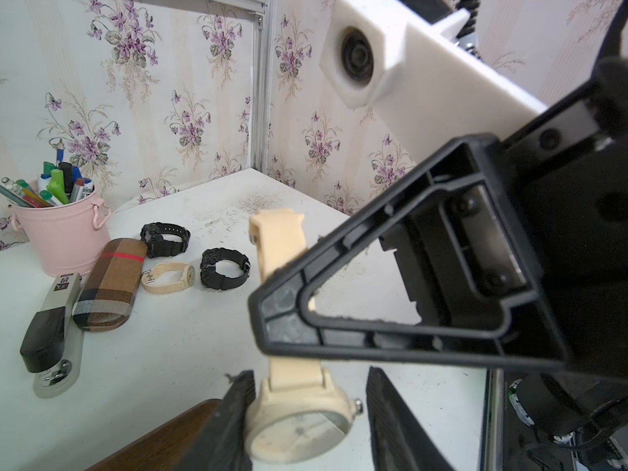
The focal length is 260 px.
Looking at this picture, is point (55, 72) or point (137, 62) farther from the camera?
point (137, 62)

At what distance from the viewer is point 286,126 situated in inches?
30.99

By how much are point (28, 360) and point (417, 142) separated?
0.386 metres

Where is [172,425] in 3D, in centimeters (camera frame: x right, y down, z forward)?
(-11.2, 14.1, 21.1)

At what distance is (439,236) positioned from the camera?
8.3cm

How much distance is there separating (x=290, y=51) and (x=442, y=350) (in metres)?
0.795

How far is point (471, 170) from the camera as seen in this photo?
0.251 ft

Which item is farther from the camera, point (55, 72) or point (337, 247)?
point (55, 72)

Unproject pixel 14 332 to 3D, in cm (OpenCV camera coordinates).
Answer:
(-37.1, 11.3, 32.6)

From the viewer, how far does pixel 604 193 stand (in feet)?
0.209

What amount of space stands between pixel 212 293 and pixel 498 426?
0.428 m

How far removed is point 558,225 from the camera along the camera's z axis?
7.1 centimetres

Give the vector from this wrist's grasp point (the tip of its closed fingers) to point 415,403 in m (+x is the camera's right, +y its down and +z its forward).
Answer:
(0.132, 0.155, 0.249)

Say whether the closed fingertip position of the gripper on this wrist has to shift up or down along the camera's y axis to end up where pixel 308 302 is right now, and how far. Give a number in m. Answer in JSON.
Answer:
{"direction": "up", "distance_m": 0.033}

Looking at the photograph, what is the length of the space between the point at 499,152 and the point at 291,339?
79mm

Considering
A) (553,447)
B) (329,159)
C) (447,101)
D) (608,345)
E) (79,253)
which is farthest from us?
(329,159)

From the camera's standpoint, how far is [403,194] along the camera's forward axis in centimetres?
7.8

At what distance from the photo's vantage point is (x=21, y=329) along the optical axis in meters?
0.331

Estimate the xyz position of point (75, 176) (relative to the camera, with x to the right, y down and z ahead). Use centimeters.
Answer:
(-35.3, -8.1, 38.8)

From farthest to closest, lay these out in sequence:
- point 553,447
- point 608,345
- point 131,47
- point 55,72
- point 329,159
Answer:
point 329,159
point 131,47
point 55,72
point 553,447
point 608,345

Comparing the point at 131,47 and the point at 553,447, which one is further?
the point at 131,47

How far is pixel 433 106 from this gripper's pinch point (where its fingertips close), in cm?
10.9

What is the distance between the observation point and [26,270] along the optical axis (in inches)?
15.72

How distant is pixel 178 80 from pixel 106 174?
0.247m

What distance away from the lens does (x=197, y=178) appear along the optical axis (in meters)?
0.726

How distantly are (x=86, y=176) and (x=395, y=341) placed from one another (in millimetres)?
654

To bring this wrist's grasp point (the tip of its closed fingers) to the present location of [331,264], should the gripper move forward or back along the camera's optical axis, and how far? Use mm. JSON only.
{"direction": "back", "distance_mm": 22}
